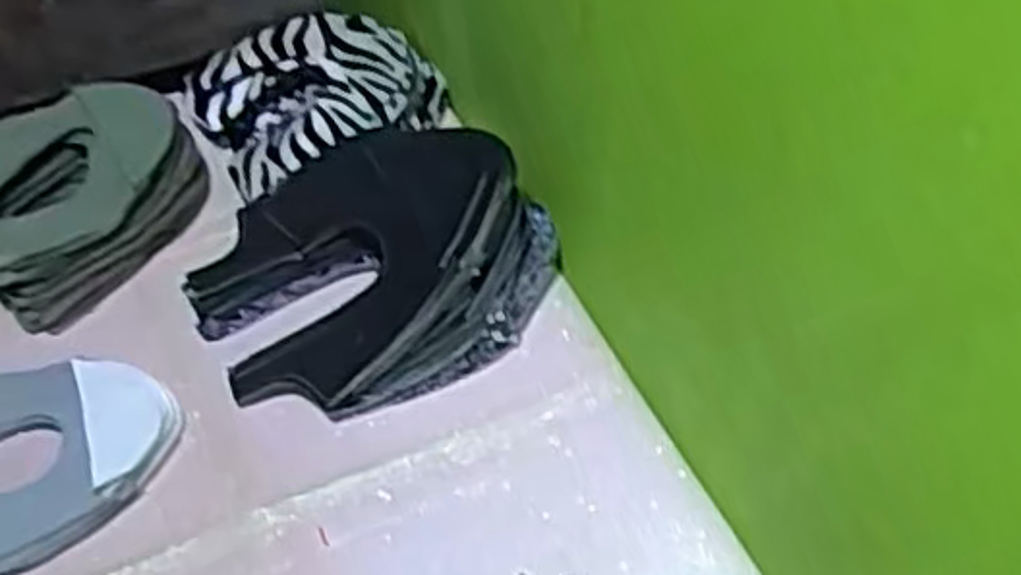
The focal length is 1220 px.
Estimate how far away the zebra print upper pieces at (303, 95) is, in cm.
96.1
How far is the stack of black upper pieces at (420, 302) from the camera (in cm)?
86.0
